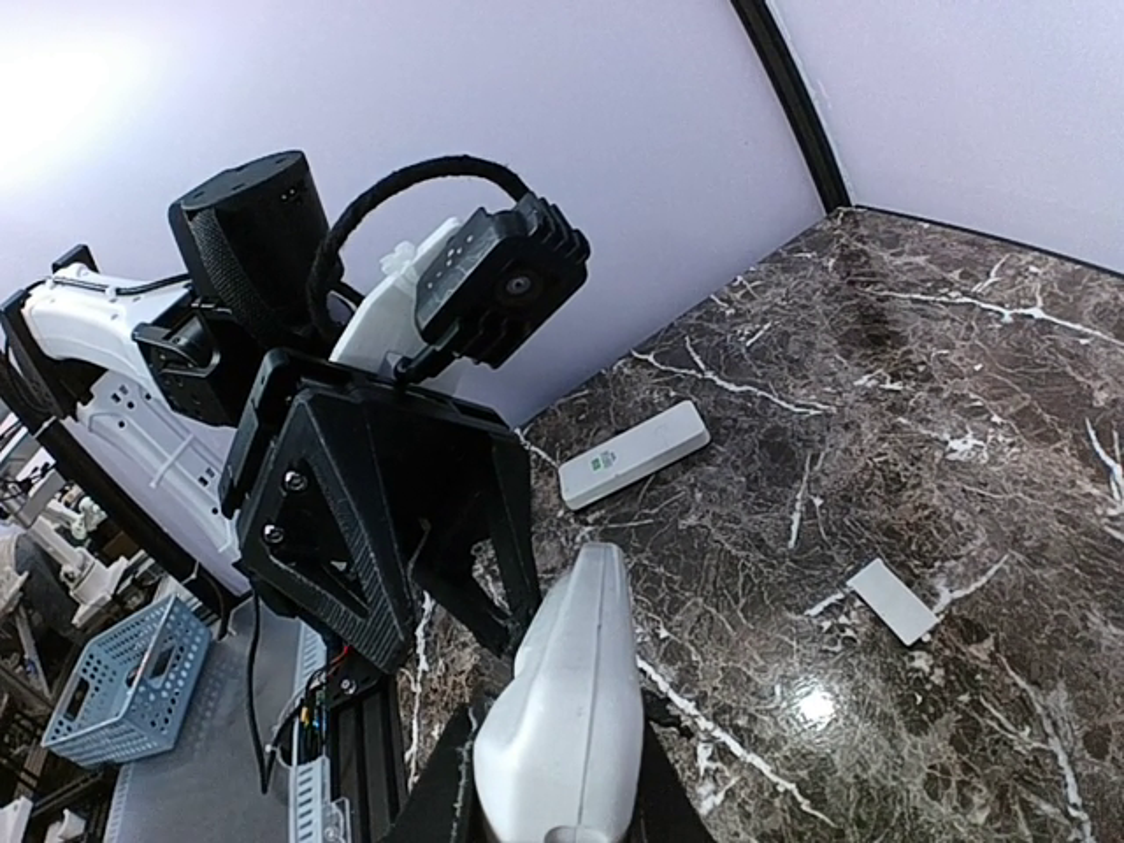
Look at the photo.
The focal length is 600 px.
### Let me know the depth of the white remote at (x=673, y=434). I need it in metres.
Approximately 0.51 m.

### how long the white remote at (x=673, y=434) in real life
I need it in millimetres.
Approximately 136 mm.

